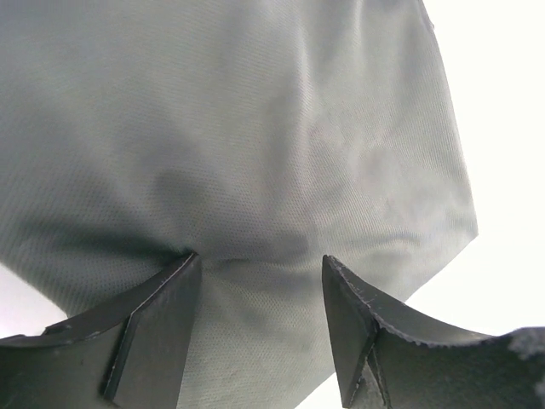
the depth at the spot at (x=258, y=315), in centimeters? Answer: Approximately 16.1 cm.
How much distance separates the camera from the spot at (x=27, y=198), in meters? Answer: I'd estimate 0.110 m.
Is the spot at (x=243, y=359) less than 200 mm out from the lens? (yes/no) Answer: Yes
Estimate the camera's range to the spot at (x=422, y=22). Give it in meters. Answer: 0.200 m, roughly.
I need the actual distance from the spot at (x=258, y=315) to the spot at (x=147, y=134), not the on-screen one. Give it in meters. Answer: That's roughly 0.096 m.
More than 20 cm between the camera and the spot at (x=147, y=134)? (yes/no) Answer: No
